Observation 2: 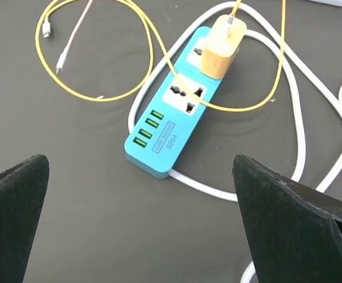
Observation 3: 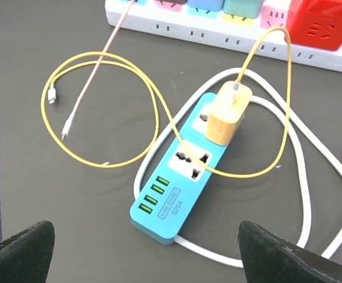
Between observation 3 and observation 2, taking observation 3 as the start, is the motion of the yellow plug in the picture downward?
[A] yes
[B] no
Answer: [B]
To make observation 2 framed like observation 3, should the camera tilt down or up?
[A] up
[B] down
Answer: [A]
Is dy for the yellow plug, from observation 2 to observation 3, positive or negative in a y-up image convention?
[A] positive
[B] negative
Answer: [B]
